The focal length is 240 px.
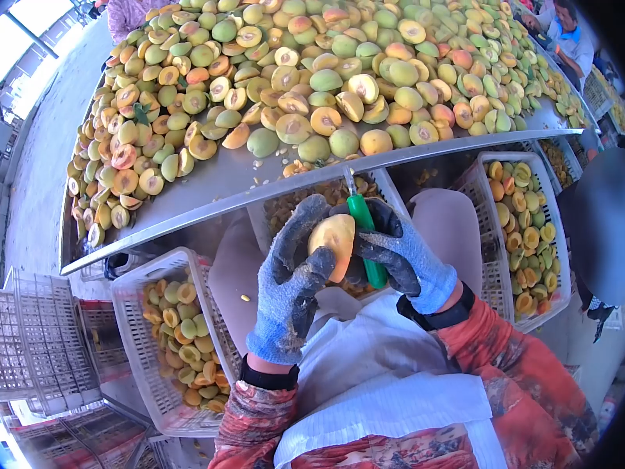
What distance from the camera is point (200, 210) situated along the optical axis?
38.8 cm

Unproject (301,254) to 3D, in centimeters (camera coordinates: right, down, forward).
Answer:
(-1.1, 1.9, 23.6)

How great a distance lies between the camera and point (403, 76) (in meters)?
0.412

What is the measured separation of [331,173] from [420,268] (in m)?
0.226

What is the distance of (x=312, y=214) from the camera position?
0.771 feet

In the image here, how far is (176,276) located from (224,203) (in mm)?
470

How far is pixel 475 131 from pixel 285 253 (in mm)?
530

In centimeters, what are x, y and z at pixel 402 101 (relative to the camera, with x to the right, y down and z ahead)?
(18.8, -26.9, 41.0)

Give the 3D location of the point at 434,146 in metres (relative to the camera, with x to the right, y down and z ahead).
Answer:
(0.231, -0.164, 0.387)

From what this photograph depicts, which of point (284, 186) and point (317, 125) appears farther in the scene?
point (317, 125)

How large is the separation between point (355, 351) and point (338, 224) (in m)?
0.202

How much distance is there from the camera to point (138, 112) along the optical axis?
418 millimetres

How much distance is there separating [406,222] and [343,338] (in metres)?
0.215

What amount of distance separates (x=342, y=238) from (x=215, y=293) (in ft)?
1.186

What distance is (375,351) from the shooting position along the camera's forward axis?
0.305 metres

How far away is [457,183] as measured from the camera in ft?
2.434

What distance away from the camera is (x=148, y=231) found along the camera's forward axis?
397mm

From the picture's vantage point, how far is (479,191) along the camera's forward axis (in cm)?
59.3

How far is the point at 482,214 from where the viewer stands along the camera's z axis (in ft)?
1.954
